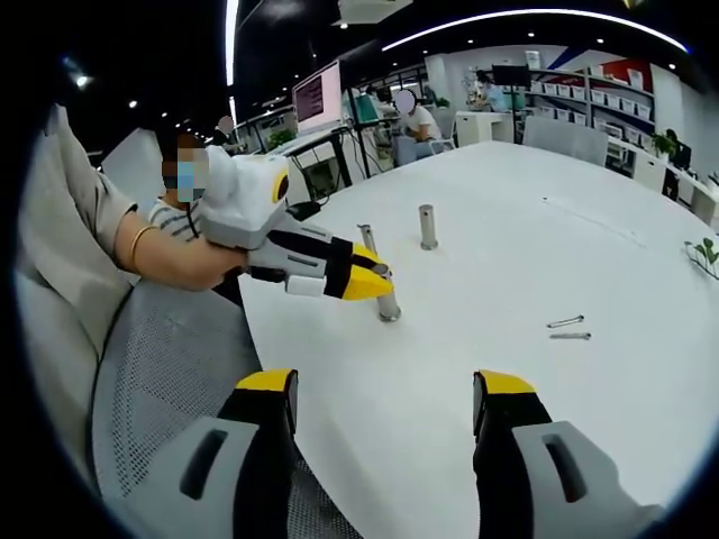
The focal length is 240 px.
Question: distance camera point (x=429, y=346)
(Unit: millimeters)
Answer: 220 millimeters

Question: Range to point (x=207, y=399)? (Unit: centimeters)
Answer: 16.2 centimeters

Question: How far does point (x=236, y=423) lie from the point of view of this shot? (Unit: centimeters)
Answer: 5.7 centimeters

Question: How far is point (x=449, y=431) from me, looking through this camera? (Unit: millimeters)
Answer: 150 millimeters

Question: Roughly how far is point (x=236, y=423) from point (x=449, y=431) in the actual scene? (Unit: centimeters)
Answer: 16.0 centimeters

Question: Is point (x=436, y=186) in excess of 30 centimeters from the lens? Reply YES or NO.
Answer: YES

